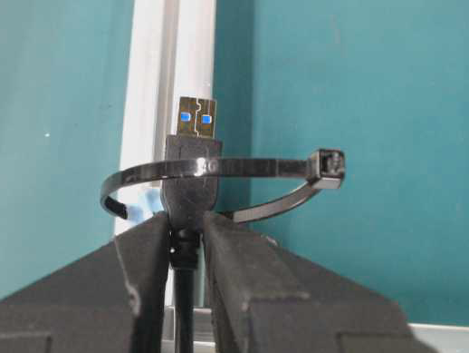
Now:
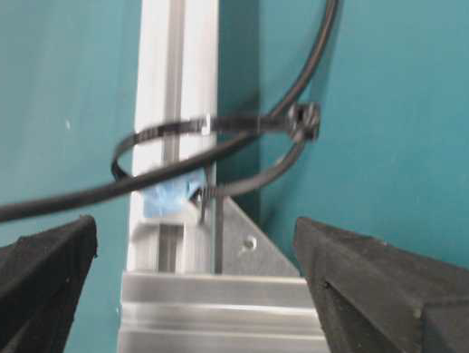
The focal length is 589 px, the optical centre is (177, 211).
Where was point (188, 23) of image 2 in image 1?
[183, 37]
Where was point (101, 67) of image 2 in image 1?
[86, 77]
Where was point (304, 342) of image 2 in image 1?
out of view
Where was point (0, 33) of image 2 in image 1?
out of view
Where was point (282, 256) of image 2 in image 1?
hidden
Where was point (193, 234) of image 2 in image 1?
hidden
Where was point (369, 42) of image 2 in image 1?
[367, 67]
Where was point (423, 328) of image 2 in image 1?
on the gripper
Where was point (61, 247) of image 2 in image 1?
on the gripper
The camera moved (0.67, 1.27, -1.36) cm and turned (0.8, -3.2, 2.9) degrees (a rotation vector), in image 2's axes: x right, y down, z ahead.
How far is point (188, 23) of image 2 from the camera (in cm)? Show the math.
Same point in image 1: (183, 37)
Lens distortion: small
Corrected for the turn = (183, 37) rotated by (-0.8, 3.2, -2.9) degrees = (207, 45)
Disparity in y = 45 − 23 = 22 px
Pixels from centre = 45 − 211 = -166 px
Depth = (focal length × move down − pixels from centre × move ahead) / disparity = (589 × 1.27 − (-166) × (-1.36)) / 22 = (748.03 − 225.76) / 22 = 522.27 / 22 = 23.7 cm
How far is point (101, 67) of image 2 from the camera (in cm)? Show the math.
Same point in image 1: (86, 77)
Lens distortion: small
Corrected for the turn = (86, 77) rotated by (-0.8, 3.2, -2.9) degrees = (113, 90)
Disparity in y = 90 − 67 = 23 px
Pixels from centre = 90 − 211 = -121 px
Depth = (focal length × move down − pixels from centre × move ahead) / disparity = (589 × 1.27 − (-121) × (-1.36)) / 23 = (748.03 − 164.56) / 23 = 583.47 / 23 = 25.4 cm
